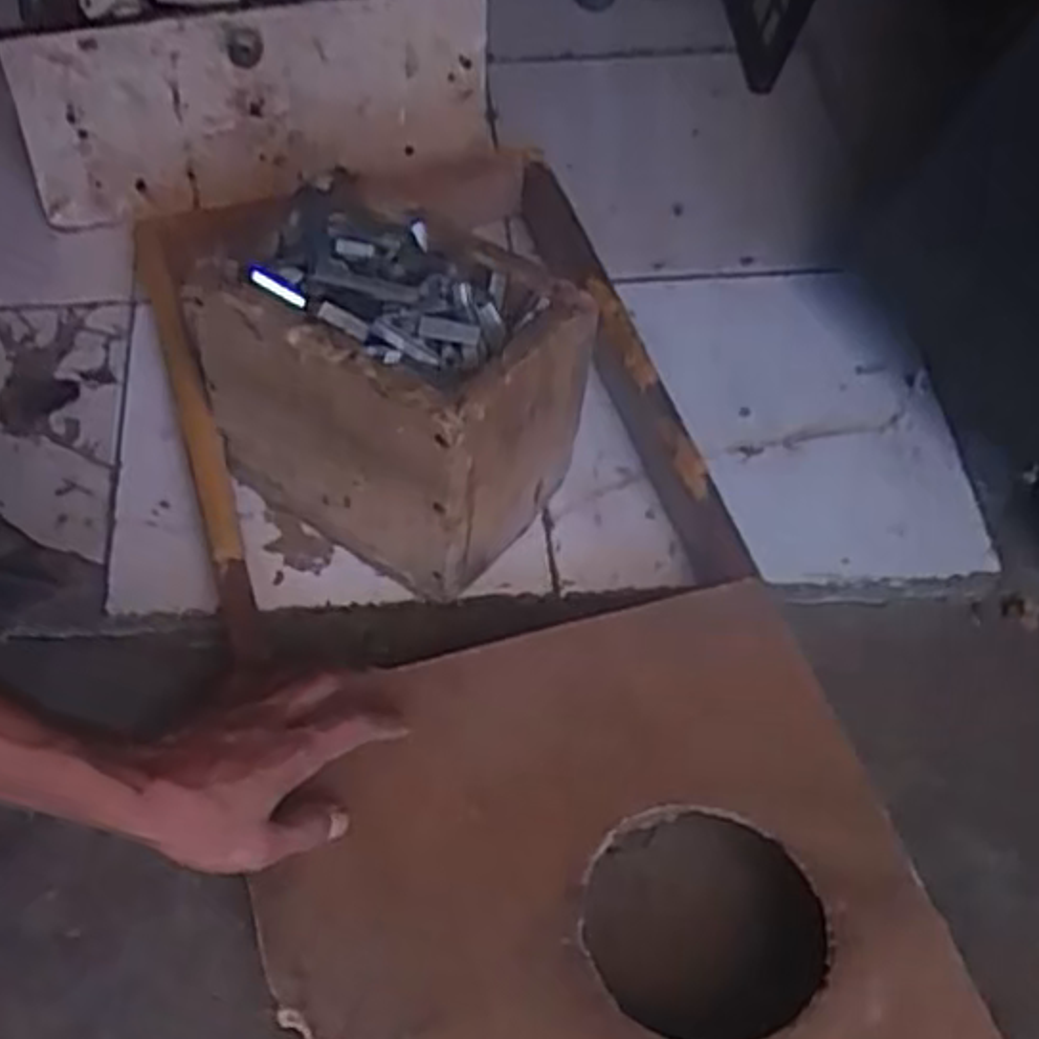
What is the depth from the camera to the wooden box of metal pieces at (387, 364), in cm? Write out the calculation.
Edge pixels: (197, 259), (561, 485)
Real span across the line of sight ≈ 26.7 cm
Apparent span = √((561 - 197)² + (485 - 259)²) = 428 px
Focal length ≈ 1140 px
Distance = focal length · real span / apparent span = 1140 · 26.7 / 428 = 71.1 cm
